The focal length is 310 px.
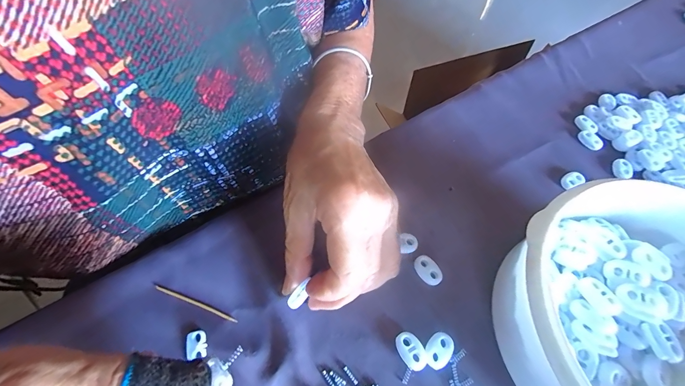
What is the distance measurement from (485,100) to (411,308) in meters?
0.227

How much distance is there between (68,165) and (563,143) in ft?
1.267

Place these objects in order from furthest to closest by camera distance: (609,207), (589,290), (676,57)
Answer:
(676,57) > (609,207) > (589,290)

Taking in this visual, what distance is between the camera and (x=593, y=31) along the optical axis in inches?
15.55

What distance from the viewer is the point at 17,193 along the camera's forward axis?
16.4 cm

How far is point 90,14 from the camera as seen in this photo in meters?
0.125

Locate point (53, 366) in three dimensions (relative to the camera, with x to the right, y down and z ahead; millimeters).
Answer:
(-103, 61, 110)

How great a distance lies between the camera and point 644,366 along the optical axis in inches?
6.58

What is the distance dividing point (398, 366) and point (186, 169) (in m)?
0.191

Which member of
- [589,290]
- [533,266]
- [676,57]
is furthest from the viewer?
[676,57]

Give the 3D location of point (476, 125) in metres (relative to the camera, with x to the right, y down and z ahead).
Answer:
(0.132, -0.067, 0.304)

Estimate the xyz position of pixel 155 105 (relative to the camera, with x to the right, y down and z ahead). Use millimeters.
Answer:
(-102, -48, 168)

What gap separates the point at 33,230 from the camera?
18.8 cm

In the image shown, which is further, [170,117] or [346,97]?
[346,97]

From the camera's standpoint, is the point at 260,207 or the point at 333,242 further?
the point at 260,207

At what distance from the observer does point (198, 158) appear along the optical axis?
0.208 metres

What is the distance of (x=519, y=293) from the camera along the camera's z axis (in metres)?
0.181

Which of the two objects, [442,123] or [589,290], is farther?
[442,123]

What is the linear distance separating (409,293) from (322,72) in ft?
0.578

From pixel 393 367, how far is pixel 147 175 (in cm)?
19.7

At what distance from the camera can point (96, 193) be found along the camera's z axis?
174mm

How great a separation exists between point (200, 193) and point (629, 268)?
28.8 centimetres

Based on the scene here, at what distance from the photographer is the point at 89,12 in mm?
125
